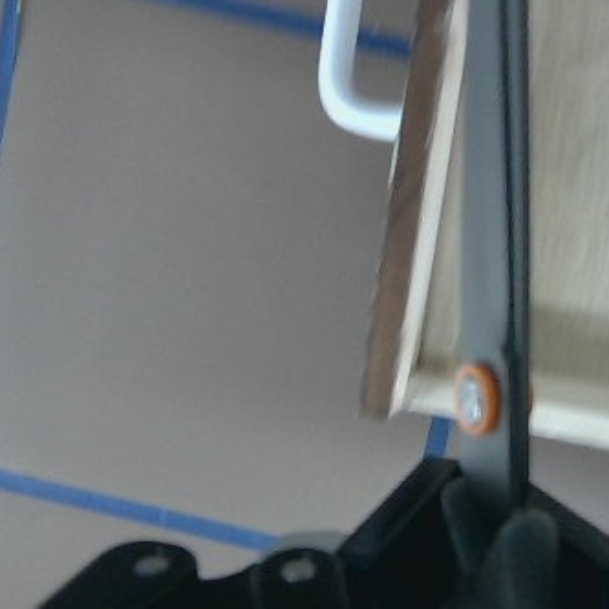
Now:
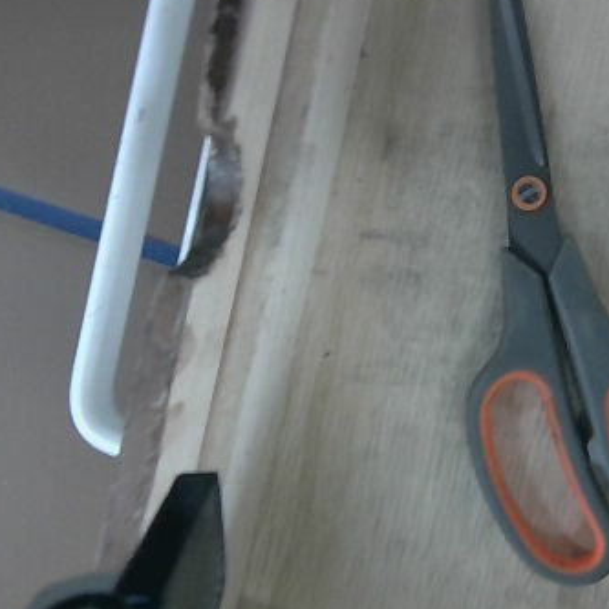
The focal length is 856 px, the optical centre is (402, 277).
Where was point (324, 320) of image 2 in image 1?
[543, 5]
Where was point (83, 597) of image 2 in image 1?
on the gripper
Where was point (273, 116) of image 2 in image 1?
out of view
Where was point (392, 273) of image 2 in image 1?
out of view
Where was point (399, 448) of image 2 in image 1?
out of view
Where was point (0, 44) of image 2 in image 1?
out of view
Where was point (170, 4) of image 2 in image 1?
out of view
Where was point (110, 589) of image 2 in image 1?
on the gripper
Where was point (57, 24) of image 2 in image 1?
out of view
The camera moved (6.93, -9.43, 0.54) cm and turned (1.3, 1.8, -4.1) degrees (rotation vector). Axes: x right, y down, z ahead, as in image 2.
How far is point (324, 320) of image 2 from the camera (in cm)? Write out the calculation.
Match in image 1: (543, 5)
Lens distortion: small
Corrected for the turn = (543, 5) rotated by (-1.3, -1.8, 4.1) degrees = (533, 37)
Disparity in y = 37 - 320 = -283 px
Pixels from centre = 37 - 277 = -240 px
Depth = (focal length · move down - pixels from centre · move ahead) / disparity = (856 · (-9.43) - (-240) · 0.54) / (-283) = (-8072.08 - (-129.6)) / (-283) = -7942.48 / (-283) = 28.1 cm
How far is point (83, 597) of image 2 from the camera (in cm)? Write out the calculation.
Match in image 1: it moves with the camera, so can't triangulate
Depth by eye ≈ 9.8 cm
